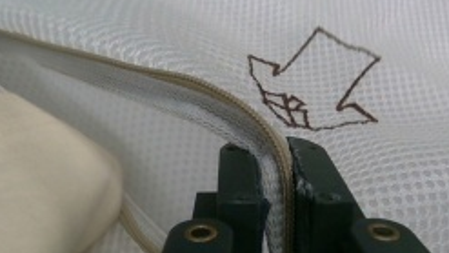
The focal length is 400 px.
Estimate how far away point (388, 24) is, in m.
0.224
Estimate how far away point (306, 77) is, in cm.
20.3
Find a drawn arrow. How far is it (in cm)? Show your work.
Location: (317, 79)
Edge pixels: (259, 89), (369, 70)
Span in the image = sqrt((369 - 259)^2 + (89 - 70)^2) = 112 px
Physical span ≈ 5.8 cm
Distance from the camera = focal length * physical span / span in the image = 400 * 5.8 / 112 = 20.7 cm
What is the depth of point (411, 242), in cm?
7.0
